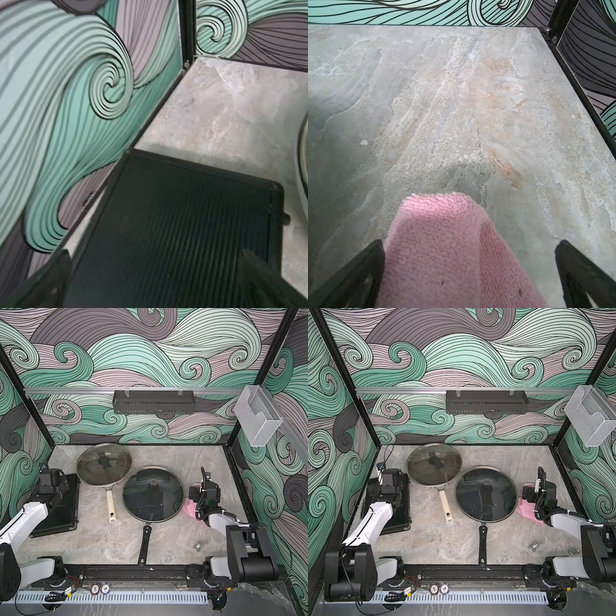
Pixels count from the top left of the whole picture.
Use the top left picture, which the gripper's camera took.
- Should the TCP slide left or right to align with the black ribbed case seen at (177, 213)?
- Right, judging by the image.
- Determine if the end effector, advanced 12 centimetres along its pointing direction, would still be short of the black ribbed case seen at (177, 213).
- no
